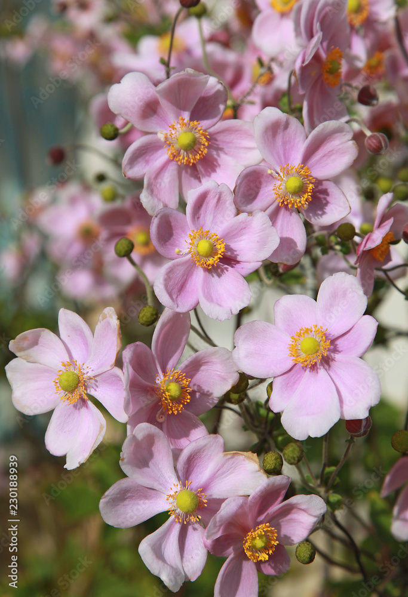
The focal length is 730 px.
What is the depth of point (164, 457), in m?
0.259
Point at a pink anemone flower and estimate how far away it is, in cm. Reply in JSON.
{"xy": [315, 357], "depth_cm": 26.7}
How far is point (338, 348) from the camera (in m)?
0.269
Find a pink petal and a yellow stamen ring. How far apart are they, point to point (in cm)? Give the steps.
Pink petal: at (312, 406), depth ~ 25.6 cm
Yellow stamen ring: at (294, 186), depth ~ 27.8 cm
Gap across the image ~ 8.0 cm
Depth gap = 27.8 - 25.6 = 2.2 cm
Distance = sqrt(gap across the image**2 + depth gap**2) = sqrt(8.0**2 + 2.2**2) = 8.3 cm
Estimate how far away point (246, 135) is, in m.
0.289
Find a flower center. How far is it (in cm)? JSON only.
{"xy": [186, 141], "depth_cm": 29.1}
